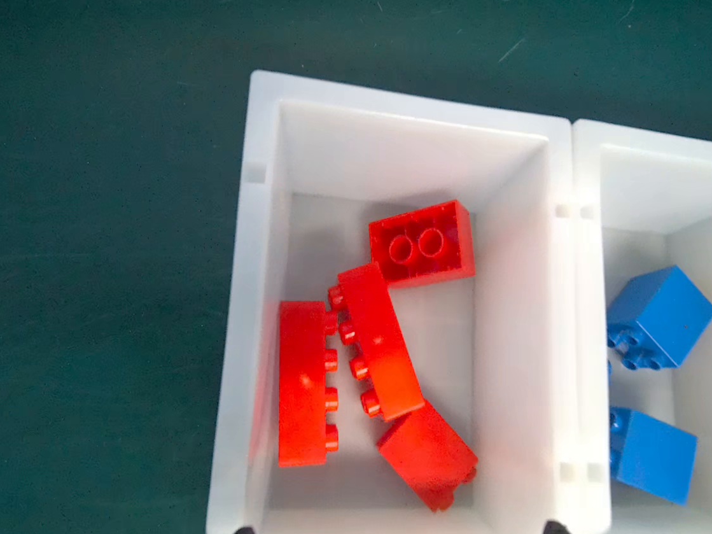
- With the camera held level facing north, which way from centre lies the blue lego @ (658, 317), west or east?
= east
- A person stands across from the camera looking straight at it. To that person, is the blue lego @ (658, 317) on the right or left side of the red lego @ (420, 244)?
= left
